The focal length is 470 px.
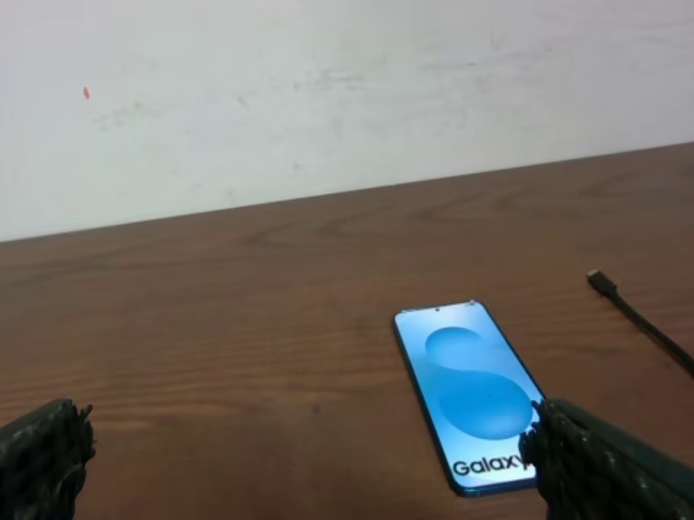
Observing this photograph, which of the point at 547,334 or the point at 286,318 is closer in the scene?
the point at 547,334

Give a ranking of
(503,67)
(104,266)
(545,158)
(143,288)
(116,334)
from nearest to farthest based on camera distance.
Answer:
(116,334) < (143,288) < (104,266) < (503,67) < (545,158)

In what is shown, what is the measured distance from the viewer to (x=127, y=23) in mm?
503

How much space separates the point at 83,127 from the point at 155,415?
0.398 meters

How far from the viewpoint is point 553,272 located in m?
0.438

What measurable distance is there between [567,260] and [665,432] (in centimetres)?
19.3

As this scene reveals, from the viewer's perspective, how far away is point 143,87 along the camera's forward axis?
53.5 centimetres

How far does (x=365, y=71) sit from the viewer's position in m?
0.569

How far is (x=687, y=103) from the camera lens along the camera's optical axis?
66.2cm

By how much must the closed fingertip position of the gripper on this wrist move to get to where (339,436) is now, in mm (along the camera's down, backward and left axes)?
(78, -203, -4)

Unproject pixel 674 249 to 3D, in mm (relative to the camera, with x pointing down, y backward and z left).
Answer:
(-10, -458, -300)

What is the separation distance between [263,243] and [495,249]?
245 millimetres

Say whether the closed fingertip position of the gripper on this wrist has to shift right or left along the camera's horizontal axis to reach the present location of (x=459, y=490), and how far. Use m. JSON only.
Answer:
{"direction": "right", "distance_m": 0.070}

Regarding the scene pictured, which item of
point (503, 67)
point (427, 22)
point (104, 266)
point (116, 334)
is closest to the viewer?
point (116, 334)

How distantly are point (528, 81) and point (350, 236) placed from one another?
1.017 feet

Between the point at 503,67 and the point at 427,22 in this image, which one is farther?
the point at 503,67

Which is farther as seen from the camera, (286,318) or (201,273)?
(201,273)

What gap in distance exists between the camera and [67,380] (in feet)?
1.157

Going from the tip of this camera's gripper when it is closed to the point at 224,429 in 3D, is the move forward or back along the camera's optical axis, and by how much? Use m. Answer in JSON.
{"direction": "forward", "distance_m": 0.211}

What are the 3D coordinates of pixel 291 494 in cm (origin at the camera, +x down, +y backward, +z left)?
(13.4, -26.5, 3.2)

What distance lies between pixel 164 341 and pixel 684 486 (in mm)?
381

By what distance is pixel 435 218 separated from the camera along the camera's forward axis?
54.5cm

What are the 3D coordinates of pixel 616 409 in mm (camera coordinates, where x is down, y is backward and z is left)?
(93, -306, -167)

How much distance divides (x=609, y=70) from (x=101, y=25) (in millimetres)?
617

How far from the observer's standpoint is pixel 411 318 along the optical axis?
0.382 meters

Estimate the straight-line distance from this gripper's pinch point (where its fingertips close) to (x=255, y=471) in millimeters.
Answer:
211

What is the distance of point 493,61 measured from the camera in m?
0.590
